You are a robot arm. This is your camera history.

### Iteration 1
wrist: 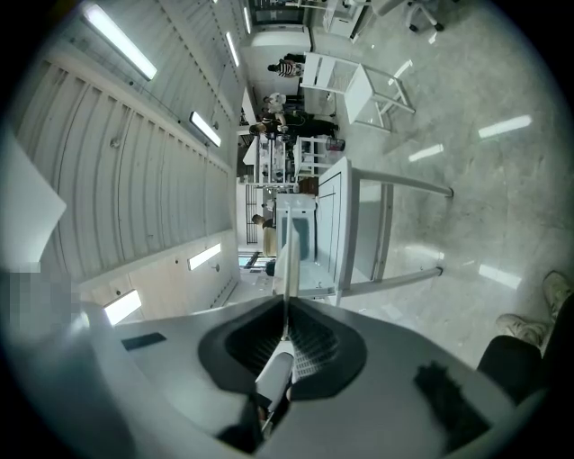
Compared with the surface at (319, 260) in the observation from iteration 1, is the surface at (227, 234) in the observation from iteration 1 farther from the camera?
yes
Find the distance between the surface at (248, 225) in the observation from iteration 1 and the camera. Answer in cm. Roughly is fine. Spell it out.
four hundred forty-nine centimetres

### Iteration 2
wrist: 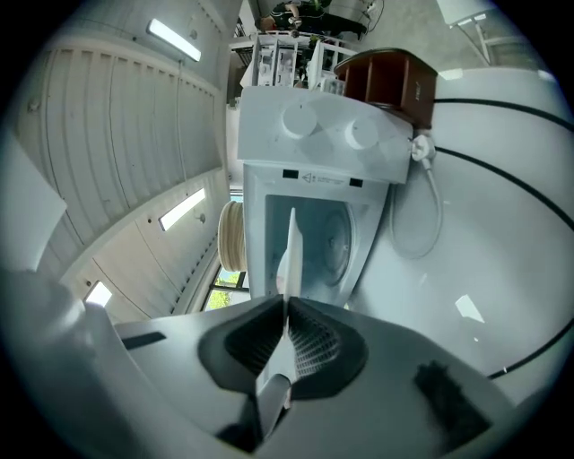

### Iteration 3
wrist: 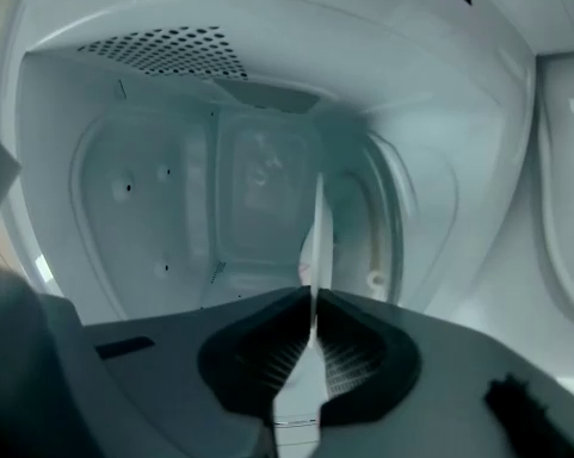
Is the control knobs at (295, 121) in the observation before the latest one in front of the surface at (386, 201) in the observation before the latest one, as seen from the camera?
yes
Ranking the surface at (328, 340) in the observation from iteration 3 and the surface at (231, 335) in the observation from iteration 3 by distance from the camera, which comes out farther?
the surface at (328, 340) in the observation from iteration 3
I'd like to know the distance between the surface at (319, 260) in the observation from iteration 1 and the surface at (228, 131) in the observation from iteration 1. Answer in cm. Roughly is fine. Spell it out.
four hundred eighty-eight centimetres
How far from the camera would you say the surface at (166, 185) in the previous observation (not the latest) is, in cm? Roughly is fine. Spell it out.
one hundred fifty-eight centimetres
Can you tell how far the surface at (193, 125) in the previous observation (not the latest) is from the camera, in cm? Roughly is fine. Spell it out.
one hundred eighty-four centimetres
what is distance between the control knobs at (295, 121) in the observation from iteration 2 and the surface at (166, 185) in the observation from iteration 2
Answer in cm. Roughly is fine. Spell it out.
two hundred forty-three centimetres
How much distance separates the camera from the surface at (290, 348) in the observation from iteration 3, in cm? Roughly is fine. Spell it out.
nine centimetres
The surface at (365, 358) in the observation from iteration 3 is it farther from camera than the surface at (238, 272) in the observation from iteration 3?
no
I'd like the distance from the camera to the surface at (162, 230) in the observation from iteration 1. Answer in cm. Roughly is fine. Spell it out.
one hundred sixty-four centimetres
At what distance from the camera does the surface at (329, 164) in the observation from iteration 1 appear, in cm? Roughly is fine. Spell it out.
two hundred sixty-one centimetres
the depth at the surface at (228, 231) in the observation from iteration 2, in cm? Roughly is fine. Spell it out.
thirty-one centimetres
